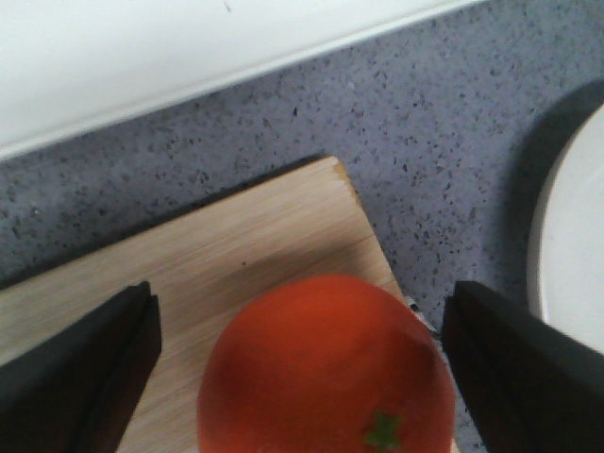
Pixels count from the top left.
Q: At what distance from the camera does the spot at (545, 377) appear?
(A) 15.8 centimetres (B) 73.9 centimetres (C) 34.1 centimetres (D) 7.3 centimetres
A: (D)
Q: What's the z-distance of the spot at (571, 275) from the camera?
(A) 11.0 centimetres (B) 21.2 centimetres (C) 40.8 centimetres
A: (B)
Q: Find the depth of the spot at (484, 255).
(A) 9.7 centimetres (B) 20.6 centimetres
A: (B)
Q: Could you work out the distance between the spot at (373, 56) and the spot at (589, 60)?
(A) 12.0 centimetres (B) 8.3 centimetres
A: (A)
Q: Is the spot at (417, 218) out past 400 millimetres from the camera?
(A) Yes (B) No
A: (B)
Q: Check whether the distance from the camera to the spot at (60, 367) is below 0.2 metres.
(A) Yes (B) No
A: (A)
